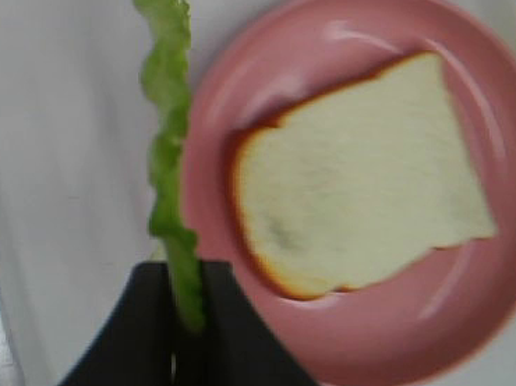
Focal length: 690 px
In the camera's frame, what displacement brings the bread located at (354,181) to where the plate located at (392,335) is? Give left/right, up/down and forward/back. Right by 25 millimetres, down by 83 millimetres, forward by 21 millimetres.
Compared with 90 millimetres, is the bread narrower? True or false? False.
